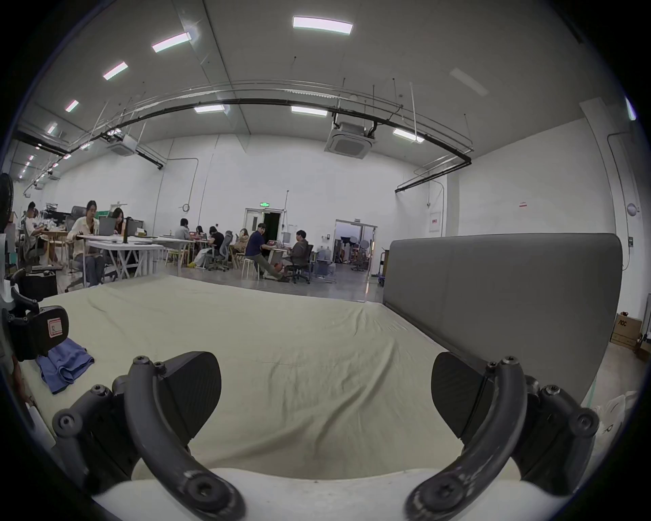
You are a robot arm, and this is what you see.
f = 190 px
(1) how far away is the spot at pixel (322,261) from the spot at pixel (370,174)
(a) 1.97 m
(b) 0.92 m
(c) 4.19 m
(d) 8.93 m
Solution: (c) 4.19 m
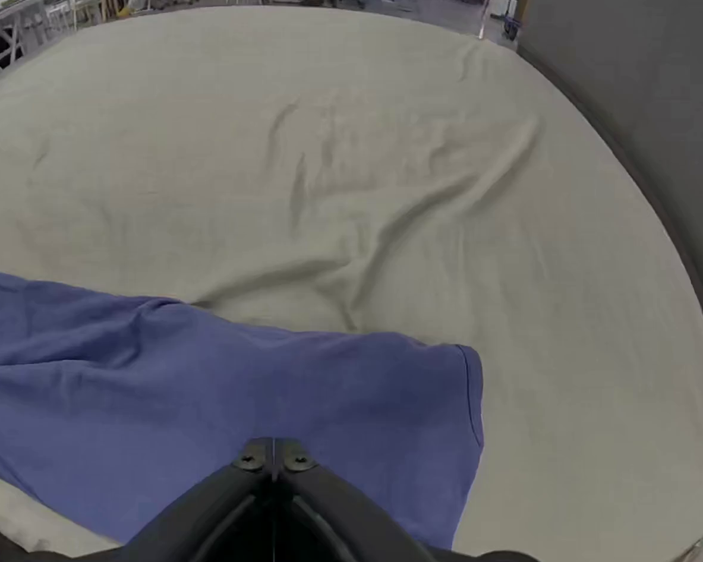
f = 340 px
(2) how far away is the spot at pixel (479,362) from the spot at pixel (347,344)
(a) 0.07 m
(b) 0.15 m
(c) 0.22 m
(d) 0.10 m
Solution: (d) 0.10 m
